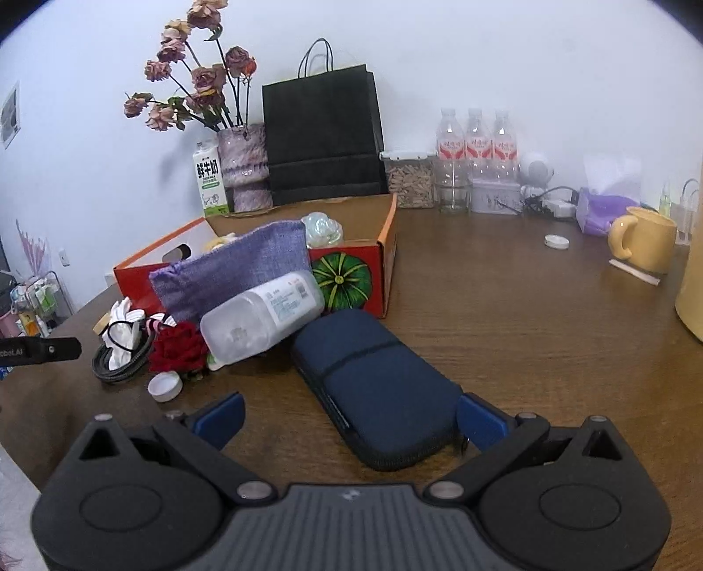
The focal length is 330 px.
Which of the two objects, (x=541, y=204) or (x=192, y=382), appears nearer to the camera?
(x=192, y=382)

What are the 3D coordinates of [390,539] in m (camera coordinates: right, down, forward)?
(0.006, 0.036, 0.044)

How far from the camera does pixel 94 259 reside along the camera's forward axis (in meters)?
1.129

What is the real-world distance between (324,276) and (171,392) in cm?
16.1

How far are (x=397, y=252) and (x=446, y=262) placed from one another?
0.073 meters

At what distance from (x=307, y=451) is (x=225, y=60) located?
0.735 m

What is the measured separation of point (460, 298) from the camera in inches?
12.45

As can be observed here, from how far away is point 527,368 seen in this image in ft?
0.714

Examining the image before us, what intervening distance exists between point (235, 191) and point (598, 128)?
92.5 centimetres

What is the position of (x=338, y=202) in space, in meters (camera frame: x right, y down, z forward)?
(-0.020, -0.170, 0.464)

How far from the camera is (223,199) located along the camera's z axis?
0.766m

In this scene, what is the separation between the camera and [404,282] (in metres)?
0.358

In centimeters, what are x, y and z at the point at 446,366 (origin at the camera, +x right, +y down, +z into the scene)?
(6.9, 3.6, 23.3)

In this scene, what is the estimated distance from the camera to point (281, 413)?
0.689 feet

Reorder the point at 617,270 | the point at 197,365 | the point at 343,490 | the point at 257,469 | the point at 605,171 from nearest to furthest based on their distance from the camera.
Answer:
the point at 343,490, the point at 257,469, the point at 197,365, the point at 617,270, the point at 605,171

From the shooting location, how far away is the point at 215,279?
265 mm

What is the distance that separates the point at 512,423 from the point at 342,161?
0.661m

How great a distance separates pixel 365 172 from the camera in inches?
25.16

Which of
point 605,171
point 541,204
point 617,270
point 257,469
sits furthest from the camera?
point 541,204

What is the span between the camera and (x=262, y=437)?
19.4 centimetres

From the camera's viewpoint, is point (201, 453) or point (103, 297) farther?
point (103, 297)

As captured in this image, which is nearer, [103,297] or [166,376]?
[166,376]

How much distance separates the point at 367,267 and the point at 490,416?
18.7cm
